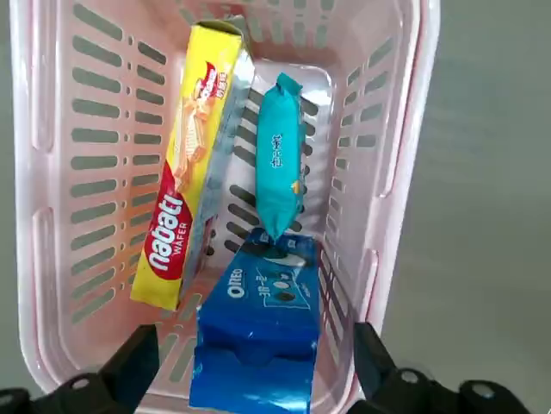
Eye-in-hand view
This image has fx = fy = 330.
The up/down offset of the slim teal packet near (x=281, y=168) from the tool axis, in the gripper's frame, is 7.3 cm up.
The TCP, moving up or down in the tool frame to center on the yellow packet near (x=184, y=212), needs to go 4.3 cm up.
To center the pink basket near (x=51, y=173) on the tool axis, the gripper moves 11.5 cm to the left and 7.0 cm up.
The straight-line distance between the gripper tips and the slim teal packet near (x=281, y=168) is 14.2 cm.
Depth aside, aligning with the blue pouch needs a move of 0.0 cm to the right and 1.0 cm down.
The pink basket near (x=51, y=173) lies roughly 13.9 cm from the fingertips.
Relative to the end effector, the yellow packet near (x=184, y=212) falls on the left.
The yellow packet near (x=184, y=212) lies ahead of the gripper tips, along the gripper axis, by 7.6 cm.
